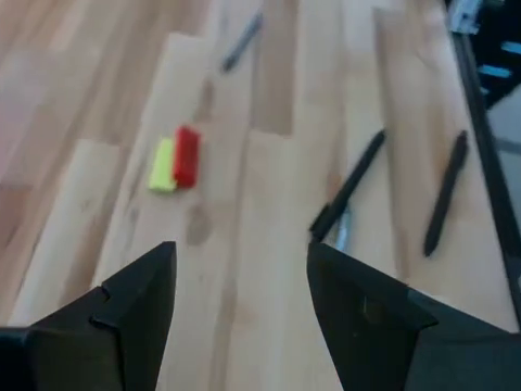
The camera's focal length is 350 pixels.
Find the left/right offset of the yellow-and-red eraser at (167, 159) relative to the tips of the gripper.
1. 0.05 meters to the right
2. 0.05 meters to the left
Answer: 2.
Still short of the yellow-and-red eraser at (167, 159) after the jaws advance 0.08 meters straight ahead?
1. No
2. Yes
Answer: 2.
